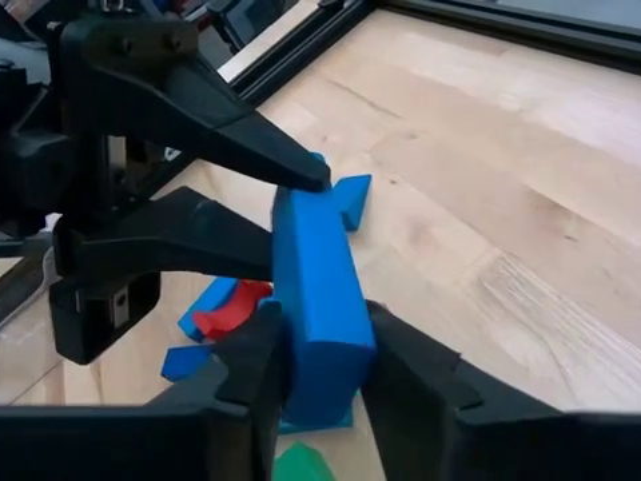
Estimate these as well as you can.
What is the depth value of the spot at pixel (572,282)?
25.7 cm.

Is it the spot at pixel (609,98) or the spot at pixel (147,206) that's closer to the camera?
The spot at pixel (147,206).

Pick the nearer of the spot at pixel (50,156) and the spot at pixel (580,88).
The spot at pixel (50,156).

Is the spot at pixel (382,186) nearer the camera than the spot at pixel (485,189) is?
No.

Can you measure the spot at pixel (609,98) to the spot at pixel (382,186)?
16.7 cm.

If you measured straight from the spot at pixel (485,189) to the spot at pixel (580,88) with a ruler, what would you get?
10.5 cm.

